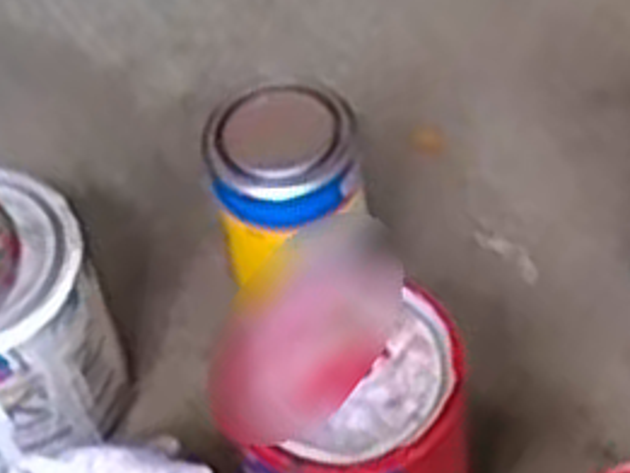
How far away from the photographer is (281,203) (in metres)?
0.805

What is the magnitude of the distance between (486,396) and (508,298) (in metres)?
0.063

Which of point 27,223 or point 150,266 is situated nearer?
point 27,223

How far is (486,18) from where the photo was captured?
1021 mm

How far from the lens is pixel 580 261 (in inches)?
35.67

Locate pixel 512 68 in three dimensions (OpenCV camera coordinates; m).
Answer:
(0.117, -0.099, 0.999)

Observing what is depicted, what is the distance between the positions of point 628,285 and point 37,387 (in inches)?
12.45

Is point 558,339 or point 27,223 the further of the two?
point 558,339

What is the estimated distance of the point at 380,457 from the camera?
0.705 m

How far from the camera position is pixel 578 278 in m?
0.898

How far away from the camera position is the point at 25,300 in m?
0.768

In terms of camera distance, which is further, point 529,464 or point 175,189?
point 175,189

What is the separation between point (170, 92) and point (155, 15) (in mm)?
66

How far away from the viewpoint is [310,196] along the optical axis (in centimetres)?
80.3

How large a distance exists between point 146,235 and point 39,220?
0.170 metres

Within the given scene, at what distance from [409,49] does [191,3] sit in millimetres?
142

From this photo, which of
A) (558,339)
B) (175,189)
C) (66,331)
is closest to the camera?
(66,331)

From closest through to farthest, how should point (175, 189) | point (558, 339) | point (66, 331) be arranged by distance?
1. point (66, 331)
2. point (558, 339)
3. point (175, 189)

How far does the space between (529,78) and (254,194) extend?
256mm

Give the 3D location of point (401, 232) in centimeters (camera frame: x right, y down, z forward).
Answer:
(4.7, -0.2, 91.5)

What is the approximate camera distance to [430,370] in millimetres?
727

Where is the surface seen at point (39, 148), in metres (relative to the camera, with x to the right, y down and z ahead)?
(-0.158, -0.051, 0.992)

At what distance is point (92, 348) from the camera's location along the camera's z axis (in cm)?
81.1
